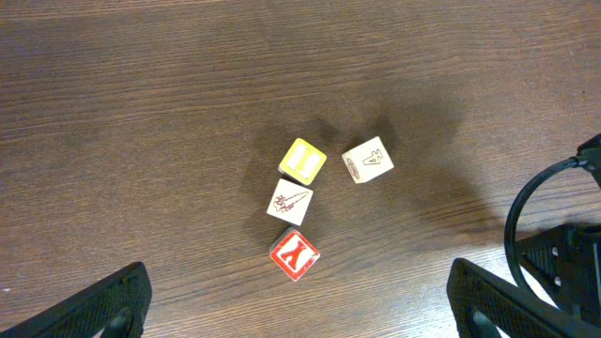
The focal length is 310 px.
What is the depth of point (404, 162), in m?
0.296
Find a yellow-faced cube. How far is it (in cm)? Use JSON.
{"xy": [303, 160], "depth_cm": 25.3}
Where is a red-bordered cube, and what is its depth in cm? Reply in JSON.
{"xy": [295, 254], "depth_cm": 24.5}
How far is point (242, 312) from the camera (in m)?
0.266
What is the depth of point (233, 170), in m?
0.277
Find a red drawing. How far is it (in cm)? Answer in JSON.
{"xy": [283, 207], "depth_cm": 24.8}
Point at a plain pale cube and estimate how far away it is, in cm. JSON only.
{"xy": [368, 161], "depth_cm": 26.0}
